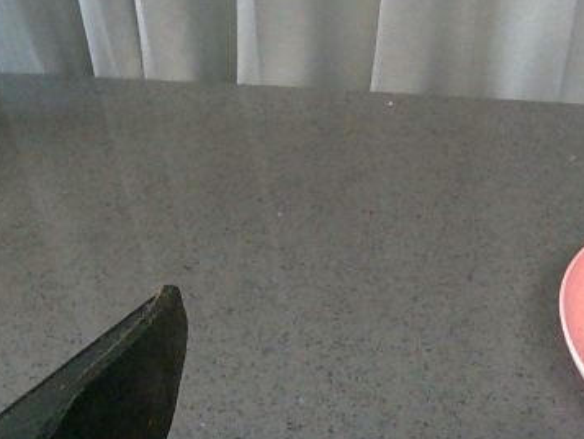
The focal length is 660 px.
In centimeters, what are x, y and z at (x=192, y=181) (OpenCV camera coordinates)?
(-8.6, -3.5, 59.5)

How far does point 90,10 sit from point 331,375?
0.525 metres

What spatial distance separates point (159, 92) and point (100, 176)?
7.07 inches

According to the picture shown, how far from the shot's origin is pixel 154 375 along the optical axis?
9.4 centimetres

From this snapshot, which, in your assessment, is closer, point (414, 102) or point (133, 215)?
point (133, 215)

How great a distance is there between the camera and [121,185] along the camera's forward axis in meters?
0.598

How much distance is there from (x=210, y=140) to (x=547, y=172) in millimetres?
325

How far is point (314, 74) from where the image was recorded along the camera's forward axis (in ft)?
2.445

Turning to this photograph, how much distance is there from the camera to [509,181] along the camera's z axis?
557 mm

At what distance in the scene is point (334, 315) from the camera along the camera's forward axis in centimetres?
43.9

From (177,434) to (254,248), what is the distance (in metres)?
0.167

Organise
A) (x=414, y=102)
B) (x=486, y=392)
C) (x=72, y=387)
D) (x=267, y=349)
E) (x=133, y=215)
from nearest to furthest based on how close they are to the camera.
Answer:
(x=72, y=387) < (x=486, y=392) < (x=267, y=349) < (x=133, y=215) < (x=414, y=102)

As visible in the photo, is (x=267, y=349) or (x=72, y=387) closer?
(x=72, y=387)

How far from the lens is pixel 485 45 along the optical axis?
0.685 meters

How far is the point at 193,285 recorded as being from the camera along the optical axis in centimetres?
47.7

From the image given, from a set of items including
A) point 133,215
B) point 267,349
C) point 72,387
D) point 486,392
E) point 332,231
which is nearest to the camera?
point 72,387

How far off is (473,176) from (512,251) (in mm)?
111

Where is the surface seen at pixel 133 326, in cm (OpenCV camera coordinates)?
(-2.1, 1.4, 9.3)

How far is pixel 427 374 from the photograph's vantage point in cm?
39.1

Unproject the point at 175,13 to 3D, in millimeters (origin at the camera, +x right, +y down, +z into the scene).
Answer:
(-125, -225, 722)

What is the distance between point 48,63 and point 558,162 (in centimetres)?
59.3

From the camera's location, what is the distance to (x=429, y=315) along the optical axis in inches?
16.95

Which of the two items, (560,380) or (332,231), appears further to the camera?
(332,231)
